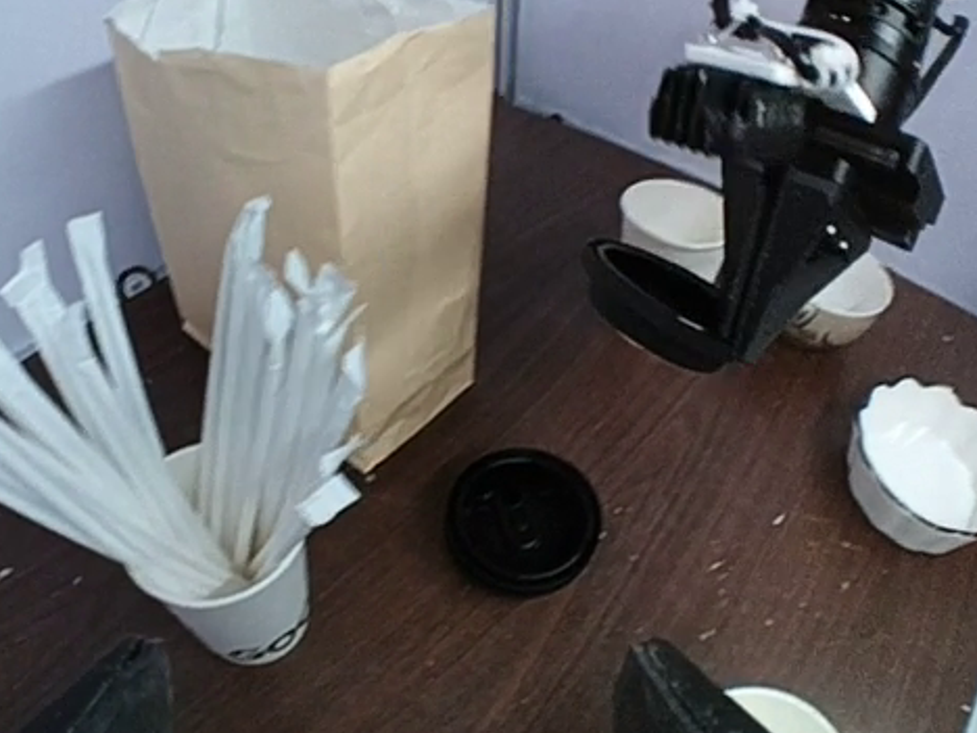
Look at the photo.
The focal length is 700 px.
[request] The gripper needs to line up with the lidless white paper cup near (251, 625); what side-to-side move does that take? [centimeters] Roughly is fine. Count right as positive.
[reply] -7
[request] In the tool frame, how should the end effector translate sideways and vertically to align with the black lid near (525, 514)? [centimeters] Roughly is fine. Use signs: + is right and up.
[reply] 8, -18
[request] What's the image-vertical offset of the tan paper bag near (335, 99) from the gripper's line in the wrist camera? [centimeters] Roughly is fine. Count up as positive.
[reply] 5
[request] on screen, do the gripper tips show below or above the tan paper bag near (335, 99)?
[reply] below
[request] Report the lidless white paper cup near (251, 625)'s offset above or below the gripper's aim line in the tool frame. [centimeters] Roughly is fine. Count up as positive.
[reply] -17
